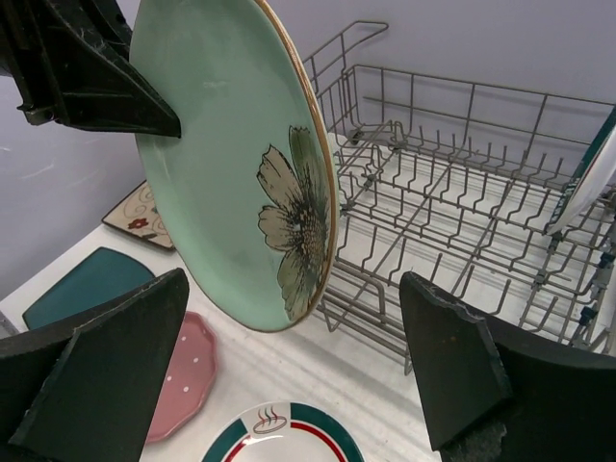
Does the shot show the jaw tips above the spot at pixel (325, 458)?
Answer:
Yes
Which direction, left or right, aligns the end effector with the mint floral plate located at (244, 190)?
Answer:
Left
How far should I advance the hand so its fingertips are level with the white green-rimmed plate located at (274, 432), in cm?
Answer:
Approx. 2.0 centimetres
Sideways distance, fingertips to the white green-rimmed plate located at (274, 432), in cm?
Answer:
Left by 3.4 centimetres
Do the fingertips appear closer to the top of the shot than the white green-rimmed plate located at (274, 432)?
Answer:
Yes
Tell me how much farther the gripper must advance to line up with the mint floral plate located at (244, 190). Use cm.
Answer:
Approx. 7.5 centimetres
